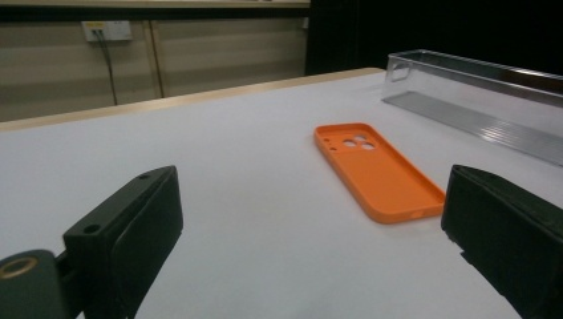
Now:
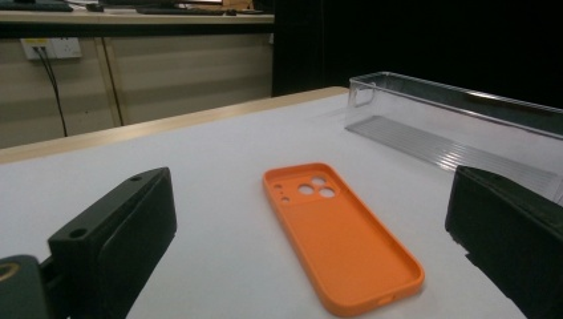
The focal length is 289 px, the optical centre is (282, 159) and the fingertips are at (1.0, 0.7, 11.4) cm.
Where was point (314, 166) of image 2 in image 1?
[357, 126]
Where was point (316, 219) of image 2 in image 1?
[360, 163]
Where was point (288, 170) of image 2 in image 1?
[336, 128]
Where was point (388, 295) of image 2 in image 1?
[420, 210]
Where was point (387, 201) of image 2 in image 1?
[420, 155]
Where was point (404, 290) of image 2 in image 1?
[432, 208]
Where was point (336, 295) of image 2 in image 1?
[378, 206]
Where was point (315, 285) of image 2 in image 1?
[361, 201]
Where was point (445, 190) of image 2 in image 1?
[476, 152]
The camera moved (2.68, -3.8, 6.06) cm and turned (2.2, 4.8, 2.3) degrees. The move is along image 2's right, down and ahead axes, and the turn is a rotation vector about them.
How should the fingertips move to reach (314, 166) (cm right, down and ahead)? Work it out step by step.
In image 1: (357, 126)
Lens distortion: small
With the camera's turn undone = (357, 126) rotated by (-2.2, -4.8, -2.3) degrees = (330, 135)
Parallax in y = 135 - 166 = -31 px
Pixels from centre = 135 - 159 = -24 px
Depth = (focal length * move down - pixels from centre * move ahead) / parallax = (289 * (-3.8) - (-24) * 6.06) / (-31) = (-1098.2 - (-145.44)) / (-31) = -952.76 / (-31) = 30.7 cm
Right of the camera = (x - centre x) * depth / focal length = (314 - 282) * 30.7 / 289 = 3.4 cm
Down from the camera = (y - centre y) * depth / focal length = (166 - 159) * 30.7 / 289 = 0.7 cm
Offset = (right, down, depth) - fingertips = (3.4, 0.7, 30.7) - (1.0, 0.7, 11.4) = (2.4, 0.0, 19.3) cm
Between the fingers? no
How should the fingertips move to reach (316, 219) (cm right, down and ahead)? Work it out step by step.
In image 1: (360, 163)
Lens distortion: small
With the camera's turn undone = (360, 163) rotated by (-2.2, -4.8, -2.3) degrees = (335, 171)
Parallax in y = 171 - 219 = -48 px
Pixels from centre = 171 - 159 = 12 px
Depth = (focal length * move down - pixels from centre * move ahead) / parallax = (289 * (-3.8) - 12 * 6.06) / (-48) = (-1098.2 - 72.72) / (-48) = -1170.92 / (-48) = 24.4 cm
Right of the camera = (x - centre x) * depth / focal length = (316 - 282) * 24.4 / 289 = 2.9 cm
Down from the camera = (y - centre y) * depth / focal length = (219 - 159) * 24.4 / 289 = 5.1 cm
Offset = (right, down, depth) - fingertips = (2.9, 5.1, 24.4) - (1.0, 0.7, 11.4) = (1.9, 4.4, 13.0) cm
Between the fingers? no
